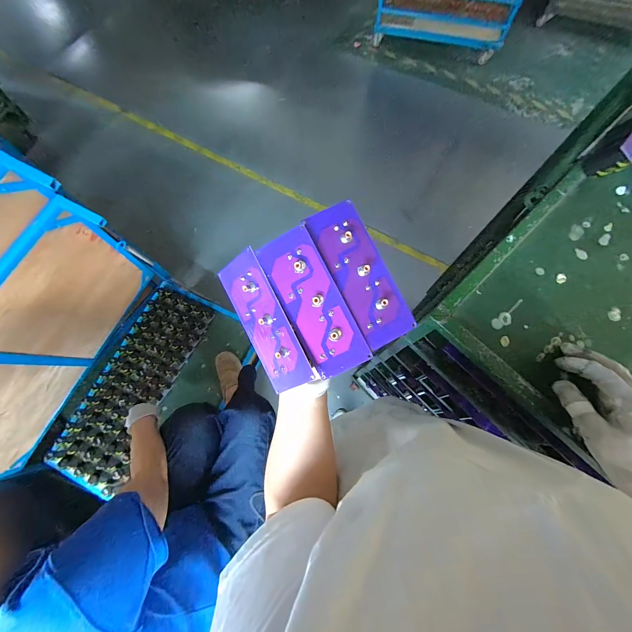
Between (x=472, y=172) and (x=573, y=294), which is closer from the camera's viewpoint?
(x=573, y=294)

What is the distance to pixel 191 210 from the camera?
1803 mm

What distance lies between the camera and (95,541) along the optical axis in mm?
421

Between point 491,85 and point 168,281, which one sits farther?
point 491,85

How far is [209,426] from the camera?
781mm

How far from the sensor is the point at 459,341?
0.36 meters

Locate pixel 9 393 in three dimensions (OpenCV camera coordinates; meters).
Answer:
(-0.902, 0.226, 0.813)

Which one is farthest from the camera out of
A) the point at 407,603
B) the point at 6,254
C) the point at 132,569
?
the point at 6,254

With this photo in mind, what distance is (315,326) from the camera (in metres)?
0.26

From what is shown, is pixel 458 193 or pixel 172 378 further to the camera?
pixel 458 193

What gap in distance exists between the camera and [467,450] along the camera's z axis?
0.25 m

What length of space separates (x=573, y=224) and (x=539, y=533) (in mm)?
441

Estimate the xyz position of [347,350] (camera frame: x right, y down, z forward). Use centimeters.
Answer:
(2.9, 3.2, 25.6)

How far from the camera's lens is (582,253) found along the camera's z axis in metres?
0.40

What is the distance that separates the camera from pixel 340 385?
52.61 inches

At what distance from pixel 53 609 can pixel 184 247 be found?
1738 millimetres

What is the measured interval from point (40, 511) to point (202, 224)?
153.8cm

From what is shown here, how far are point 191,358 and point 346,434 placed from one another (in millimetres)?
945

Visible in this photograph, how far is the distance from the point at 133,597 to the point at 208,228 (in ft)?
5.68

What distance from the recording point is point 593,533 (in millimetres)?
175

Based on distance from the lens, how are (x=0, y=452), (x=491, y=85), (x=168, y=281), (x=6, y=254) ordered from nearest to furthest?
(x=6, y=254) < (x=0, y=452) < (x=168, y=281) < (x=491, y=85)

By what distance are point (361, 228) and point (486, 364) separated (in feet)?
0.79

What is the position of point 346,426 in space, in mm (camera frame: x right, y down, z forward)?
(53, 193, 483)
